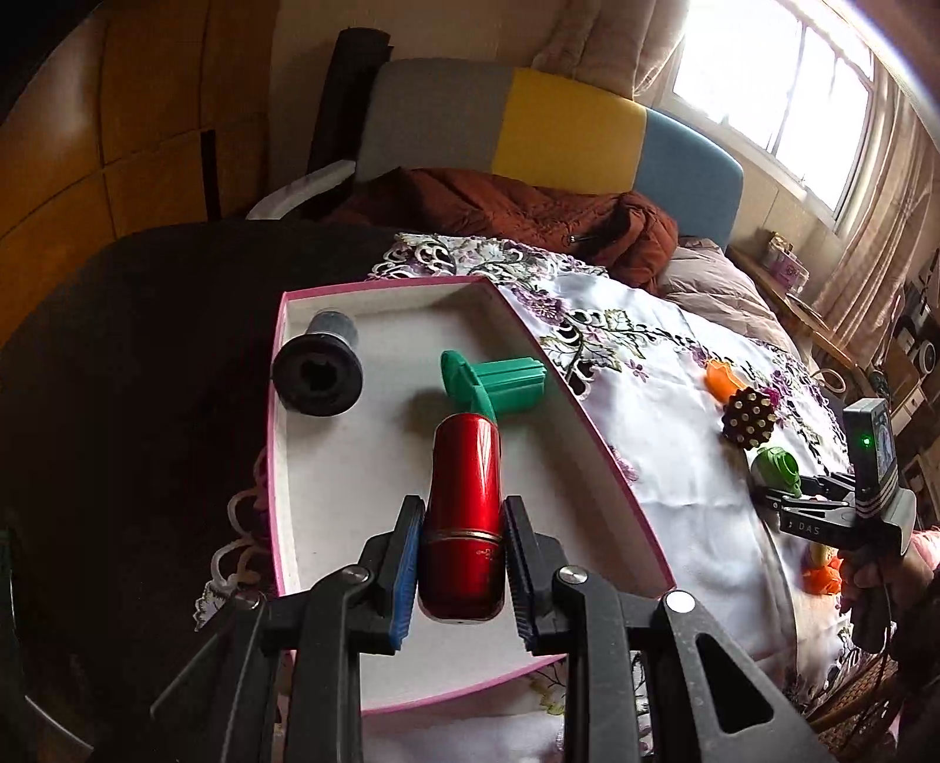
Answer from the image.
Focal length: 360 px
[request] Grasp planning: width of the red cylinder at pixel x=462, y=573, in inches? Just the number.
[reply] 0.9
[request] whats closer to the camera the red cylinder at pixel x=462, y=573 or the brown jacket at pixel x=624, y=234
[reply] red cylinder
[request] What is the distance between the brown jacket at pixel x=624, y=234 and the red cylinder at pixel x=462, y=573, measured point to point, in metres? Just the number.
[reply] 0.728
